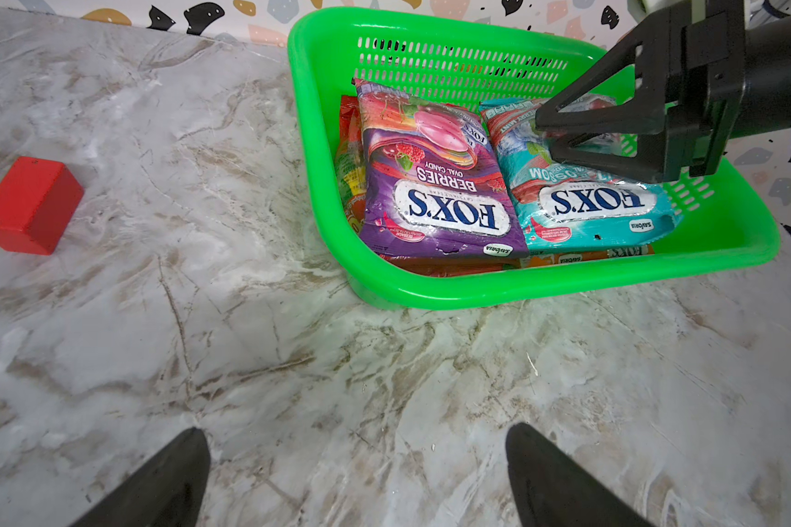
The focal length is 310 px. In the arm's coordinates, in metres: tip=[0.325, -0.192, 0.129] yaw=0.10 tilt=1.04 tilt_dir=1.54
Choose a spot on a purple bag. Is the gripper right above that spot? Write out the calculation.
Purple bag: pixel (436, 189)
Spot straight below the gripper: (316, 457)
Error right in the picture ≈ 0.064 m
Error up in the picture ≈ 0.148 m
Picture right, in the arm's axes = (cos(yaw), sin(yaw)) = (cos(0.10), sin(0.10)) = (0.995, 0.100)
Picture up, in the arm's axes = (-sin(yaw), cos(yaw)) = (-0.100, 0.995)
Move = error right × picture right + error up × picture up = 0.064 × (0.995, 0.100) + 0.148 × (-0.100, 0.995) = (0.049, 0.154) m
Goal = tip + move = (0.325, -0.192) + (0.049, 0.154) = (0.374, -0.038) m
Distance to move = √(0.049² + 0.154²) = 0.162 m
Lined up (within 0.02 m)? 0.162 ≥ 0.02, so no
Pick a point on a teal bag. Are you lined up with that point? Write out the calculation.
Teal bag: pixel (588, 208)
Spot straight below the gripper: (316, 457)
Error right in the picture ≈ 0.187 m
Error up in the picture ≈ 0.151 m
Picture right, in the arm's axes = (cos(yaw), sin(yaw)) = (cos(0.10), sin(0.10)) = (0.995, 0.100)
Picture up, in the arm's axes = (-sin(yaw), cos(yaw)) = (-0.100, 0.995)
Move = error right × picture right + error up × picture up = 0.187 × (0.995, 0.100) + 0.151 × (-0.100, 0.995) = (0.171, 0.169) m
Goal = tip + move = (0.325, -0.192) + (0.171, 0.169) = (0.496, -0.023) m
Distance to move = √(0.171² + 0.169²) = 0.240 m
Lined up (within 0.02 m)? 0.240 ≥ 0.02, so no
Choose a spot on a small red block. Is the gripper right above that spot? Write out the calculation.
Small red block: pixel (29, 204)
Spot straight below the gripper: (316, 457)
Error right in the picture ≈ -0.198 m
Error up in the picture ≈ 0.131 m
Picture right, in the arm's axes = (cos(yaw), sin(yaw)) = (cos(0.10), sin(0.10)) = (0.995, 0.100)
Picture up, in the arm's axes = (-sin(yaw), cos(yaw)) = (-0.100, 0.995)
Move = error right × picture right + error up × picture up = -0.198 × (0.995, 0.100) + 0.131 × (-0.100, 0.995) = (-0.210, 0.111) m
Goal = tip + move = (0.325, -0.192) + (-0.210, 0.111) = (0.115, -0.081) m
Distance to move = √((-0.210)² + 0.111²) = 0.238 m
Lined up (within 0.02 m)? 0.238 ≥ 0.02, so no
